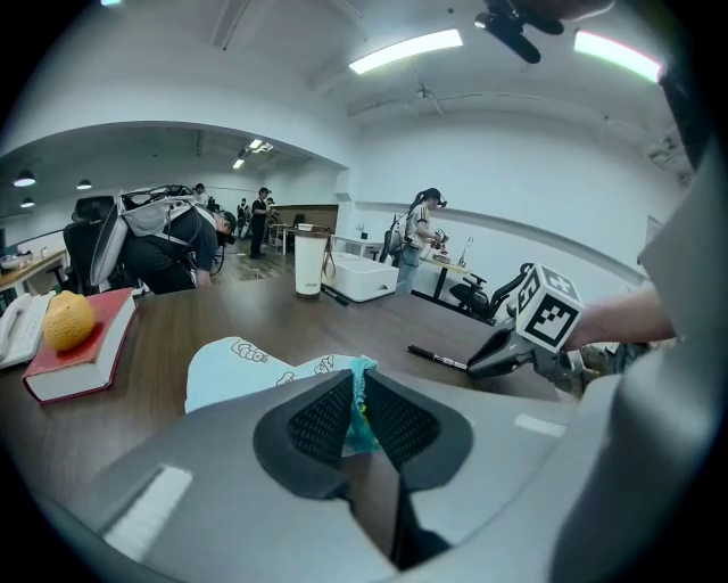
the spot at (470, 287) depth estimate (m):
1.76
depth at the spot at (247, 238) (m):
5.11
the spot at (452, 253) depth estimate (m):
2.33
